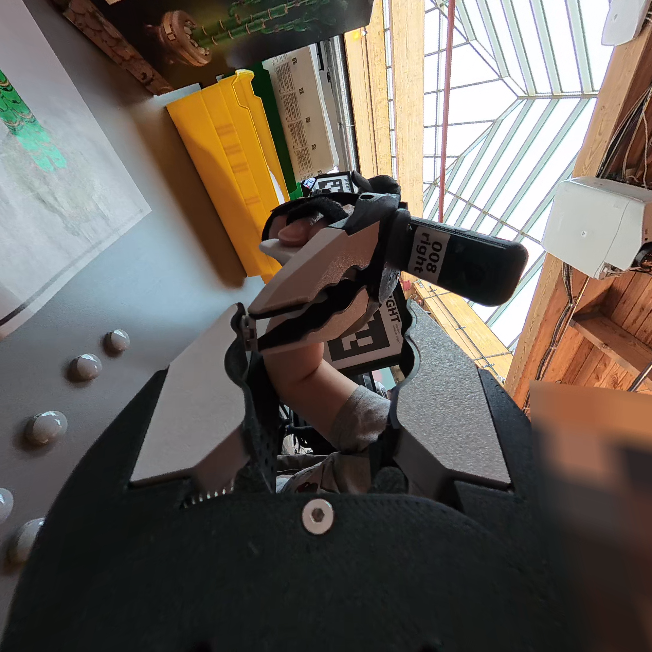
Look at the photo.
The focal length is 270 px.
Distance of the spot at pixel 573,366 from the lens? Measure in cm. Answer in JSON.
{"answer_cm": 337.1}
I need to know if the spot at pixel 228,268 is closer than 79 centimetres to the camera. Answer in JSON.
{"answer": true}
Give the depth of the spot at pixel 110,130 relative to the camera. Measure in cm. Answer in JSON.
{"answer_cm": 23.6}
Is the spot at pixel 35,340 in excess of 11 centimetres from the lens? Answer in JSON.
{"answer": true}
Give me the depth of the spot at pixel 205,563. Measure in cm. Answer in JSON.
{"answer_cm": 4.5}
